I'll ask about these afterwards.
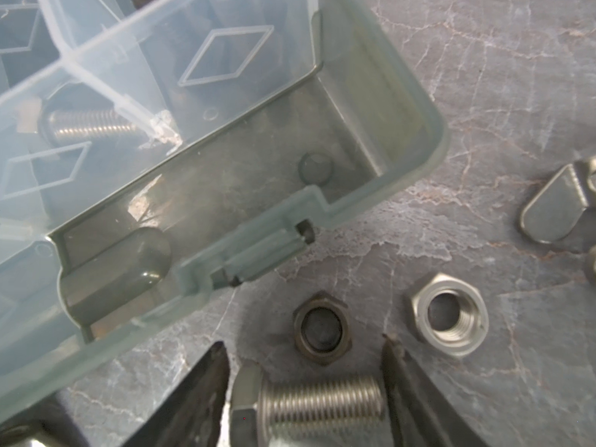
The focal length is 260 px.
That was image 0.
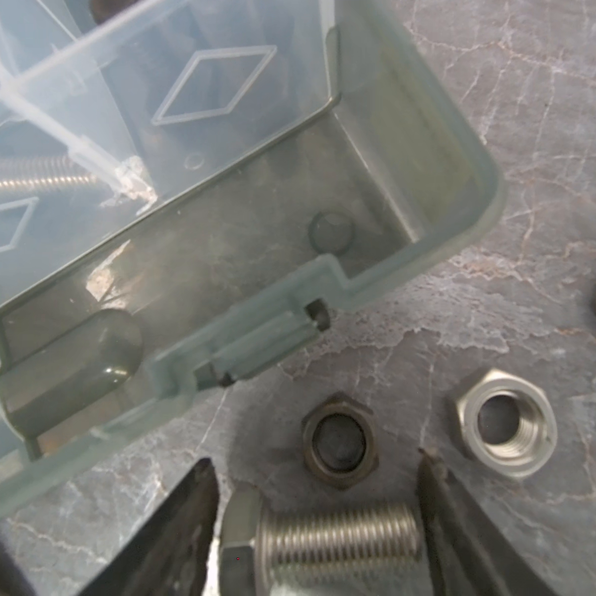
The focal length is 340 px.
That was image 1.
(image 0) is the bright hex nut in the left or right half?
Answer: right
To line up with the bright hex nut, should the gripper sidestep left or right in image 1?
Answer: right
